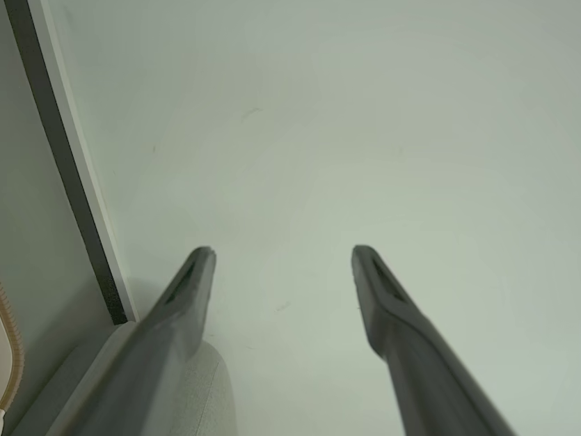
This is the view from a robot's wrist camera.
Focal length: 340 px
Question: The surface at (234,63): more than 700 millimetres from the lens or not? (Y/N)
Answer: N.

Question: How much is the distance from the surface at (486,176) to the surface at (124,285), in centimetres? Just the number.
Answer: 77

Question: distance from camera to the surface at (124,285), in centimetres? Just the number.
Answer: 78

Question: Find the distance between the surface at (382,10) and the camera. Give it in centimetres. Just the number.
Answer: 46

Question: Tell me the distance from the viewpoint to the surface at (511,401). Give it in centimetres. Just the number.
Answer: 86

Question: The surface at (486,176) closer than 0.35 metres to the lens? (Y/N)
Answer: N.

